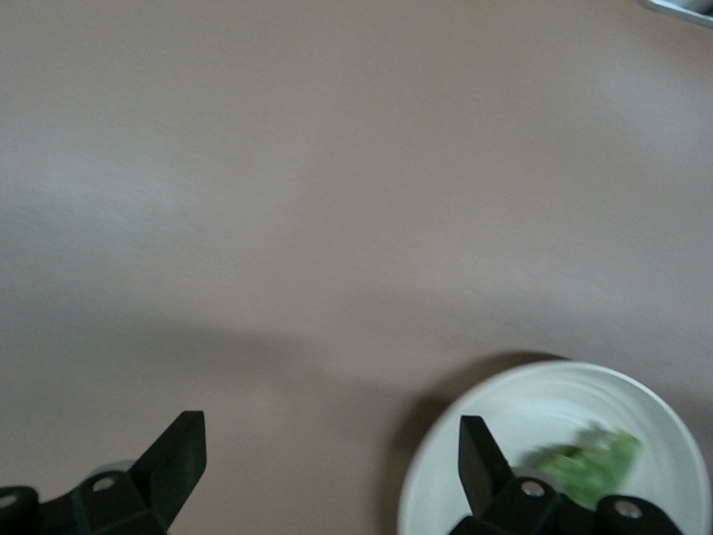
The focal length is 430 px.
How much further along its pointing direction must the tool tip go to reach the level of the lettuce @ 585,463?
For the fingertips to be even with the lettuce @ 585,463, the arm must advance 3.9 inches.

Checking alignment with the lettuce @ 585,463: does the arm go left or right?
With respect to the fingers, the lettuce @ 585,463 is located on the right.

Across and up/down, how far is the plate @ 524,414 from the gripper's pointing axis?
Aligning the claw with the plate @ 524,414 in the gripper's frame takes 4.5 inches to the right and 1.5 inches down.

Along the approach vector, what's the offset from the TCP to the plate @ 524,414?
The axial distance from the jaws to the plate @ 524,414 is 4.2 inches.

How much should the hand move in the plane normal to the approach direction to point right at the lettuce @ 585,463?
Aligning the claw with the lettuce @ 585,463 in the end effector's frame takes 6.0 inches to the right and 2.6 inches down.

